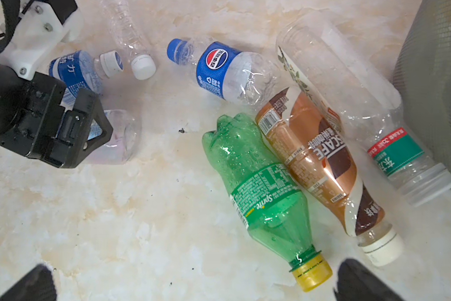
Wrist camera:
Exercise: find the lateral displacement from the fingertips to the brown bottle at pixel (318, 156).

Right 0.115 metres.

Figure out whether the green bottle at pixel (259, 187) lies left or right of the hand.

Right.

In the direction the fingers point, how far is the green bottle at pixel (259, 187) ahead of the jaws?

0.140 metres.

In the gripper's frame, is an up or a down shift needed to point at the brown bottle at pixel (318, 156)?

Down.

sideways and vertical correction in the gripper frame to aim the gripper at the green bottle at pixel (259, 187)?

Right 0.060 metres and down 0.086 metres.

